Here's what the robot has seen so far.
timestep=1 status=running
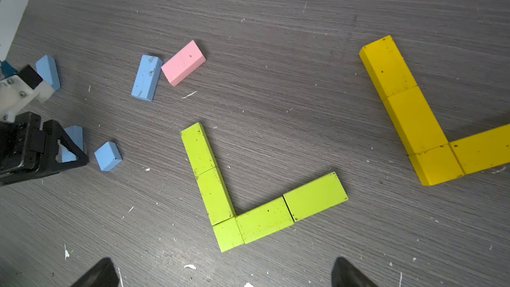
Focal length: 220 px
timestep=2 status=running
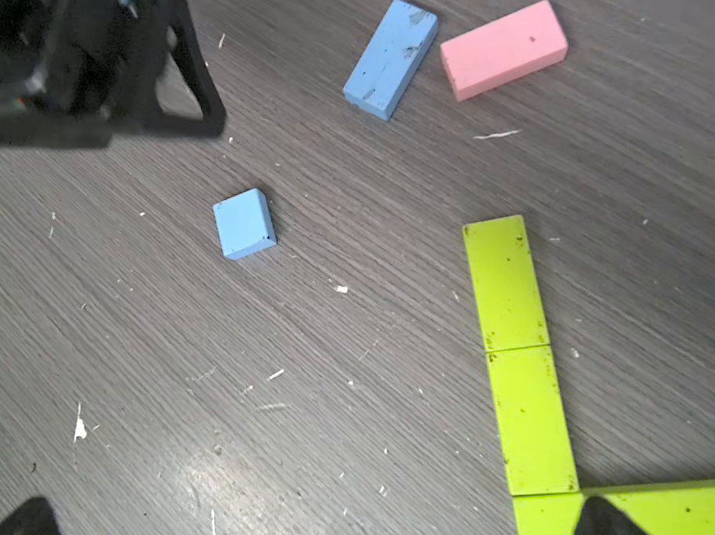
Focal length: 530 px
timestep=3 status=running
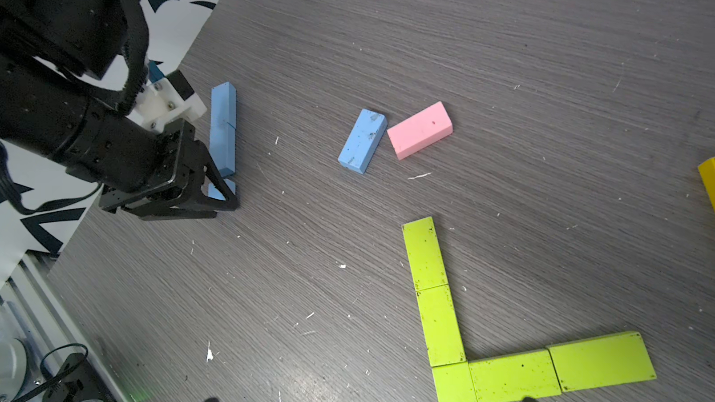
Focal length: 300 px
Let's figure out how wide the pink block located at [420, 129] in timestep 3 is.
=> ~1.3 in
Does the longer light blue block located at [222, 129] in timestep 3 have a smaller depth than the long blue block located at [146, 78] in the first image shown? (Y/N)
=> N
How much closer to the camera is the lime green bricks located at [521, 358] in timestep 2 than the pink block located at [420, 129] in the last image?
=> 2.0 in
